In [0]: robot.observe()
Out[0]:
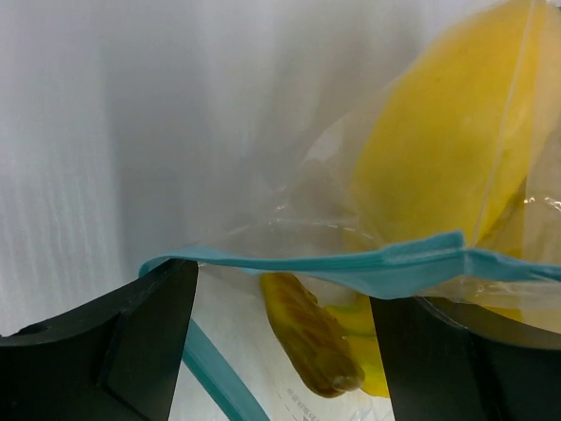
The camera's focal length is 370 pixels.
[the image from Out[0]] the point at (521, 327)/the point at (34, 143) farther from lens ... point at (34, 143)
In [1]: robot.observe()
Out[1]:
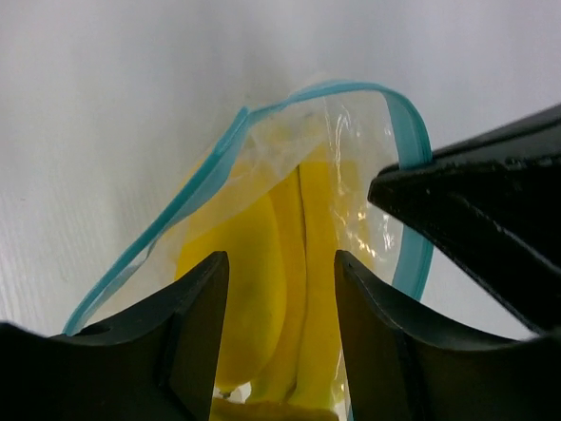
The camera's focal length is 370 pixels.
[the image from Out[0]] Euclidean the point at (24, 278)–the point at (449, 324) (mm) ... 133
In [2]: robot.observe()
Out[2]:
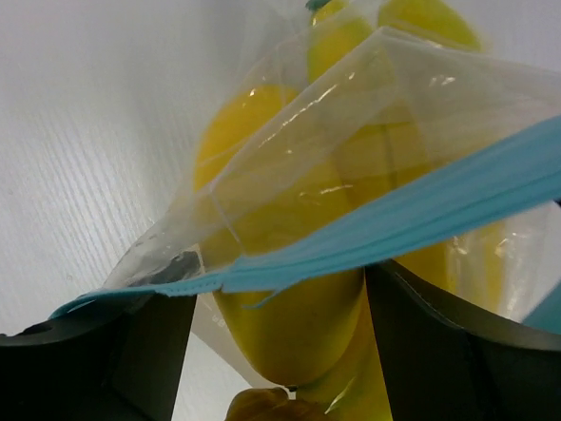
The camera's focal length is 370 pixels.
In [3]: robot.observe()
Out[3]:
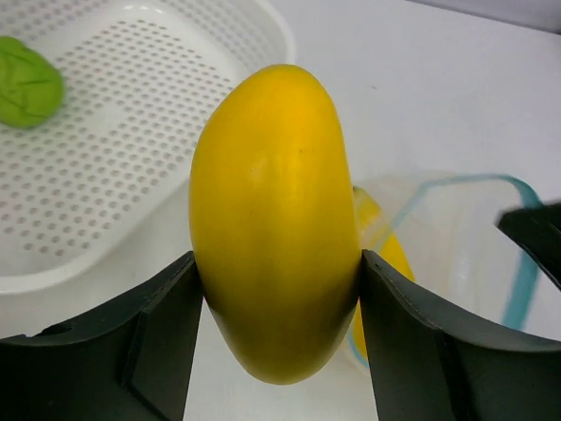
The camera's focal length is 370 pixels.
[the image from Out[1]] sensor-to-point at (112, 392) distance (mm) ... 55
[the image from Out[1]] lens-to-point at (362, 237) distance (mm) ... 260
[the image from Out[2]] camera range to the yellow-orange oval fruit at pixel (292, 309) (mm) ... 130
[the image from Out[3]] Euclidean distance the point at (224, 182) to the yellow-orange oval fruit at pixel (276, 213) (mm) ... 18
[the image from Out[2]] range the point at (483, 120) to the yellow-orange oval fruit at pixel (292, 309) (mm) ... 127
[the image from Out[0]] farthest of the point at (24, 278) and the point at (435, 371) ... point at (24, 278)
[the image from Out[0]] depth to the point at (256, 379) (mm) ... 173
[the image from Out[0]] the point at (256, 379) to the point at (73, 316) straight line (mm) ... 111
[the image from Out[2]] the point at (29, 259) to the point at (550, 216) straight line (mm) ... 271
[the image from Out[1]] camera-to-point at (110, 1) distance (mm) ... 205
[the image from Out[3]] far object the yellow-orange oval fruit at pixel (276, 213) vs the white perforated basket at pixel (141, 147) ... white perforated basket
